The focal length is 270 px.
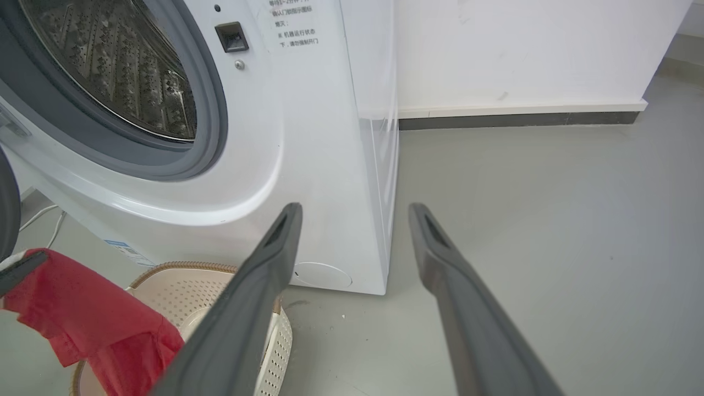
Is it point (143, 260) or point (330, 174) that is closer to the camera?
point (330, 174)

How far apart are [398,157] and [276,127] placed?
0.591 meters

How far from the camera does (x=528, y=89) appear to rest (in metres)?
0.748

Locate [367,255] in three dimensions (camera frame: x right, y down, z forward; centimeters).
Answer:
(2.7, 9.2, 40.9)

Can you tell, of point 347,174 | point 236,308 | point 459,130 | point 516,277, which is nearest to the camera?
point 236,308

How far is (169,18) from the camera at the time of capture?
8.57 inches

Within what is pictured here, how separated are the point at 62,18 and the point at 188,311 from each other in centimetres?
55.8

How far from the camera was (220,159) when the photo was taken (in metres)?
0.337

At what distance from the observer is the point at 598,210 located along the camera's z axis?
1.923 feet

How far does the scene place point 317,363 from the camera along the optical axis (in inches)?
18.77

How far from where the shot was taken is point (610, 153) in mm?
692

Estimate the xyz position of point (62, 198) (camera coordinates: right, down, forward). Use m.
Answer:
(-0.507, 0.008, 0.458)

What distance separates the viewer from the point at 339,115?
23.5 centimetres

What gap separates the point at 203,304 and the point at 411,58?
805mm

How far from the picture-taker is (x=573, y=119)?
2.547 ft

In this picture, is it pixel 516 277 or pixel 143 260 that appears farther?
pixel 143 260

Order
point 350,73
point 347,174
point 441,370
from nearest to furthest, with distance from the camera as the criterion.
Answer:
point 350,73, point 347,174, point 441,370

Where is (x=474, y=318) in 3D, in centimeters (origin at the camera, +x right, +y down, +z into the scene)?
(3.1, 3.1, 6.6)

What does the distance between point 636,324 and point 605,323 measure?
48 mm

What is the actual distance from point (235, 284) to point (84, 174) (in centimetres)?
53.1

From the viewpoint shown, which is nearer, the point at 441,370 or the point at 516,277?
the point at 441,370

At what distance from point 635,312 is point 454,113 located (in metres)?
0.631

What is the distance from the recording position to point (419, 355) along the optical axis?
458mm
